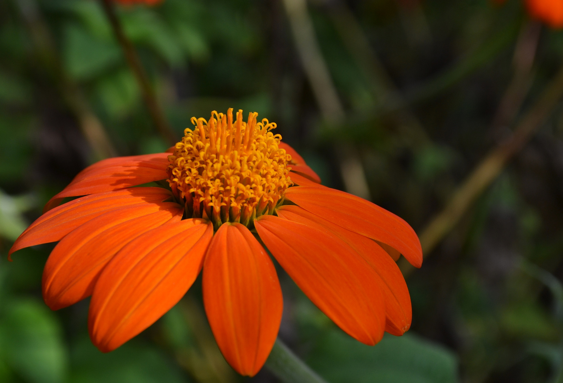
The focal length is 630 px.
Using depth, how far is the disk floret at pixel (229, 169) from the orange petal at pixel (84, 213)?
0.026 metres

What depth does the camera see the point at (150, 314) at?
0.088 metres

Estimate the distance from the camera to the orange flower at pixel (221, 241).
0.099 metres

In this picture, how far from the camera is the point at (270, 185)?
0.111 metres

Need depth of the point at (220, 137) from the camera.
0.115 metres

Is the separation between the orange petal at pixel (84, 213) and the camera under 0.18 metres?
Yes

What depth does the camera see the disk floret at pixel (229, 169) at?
0.111 metres

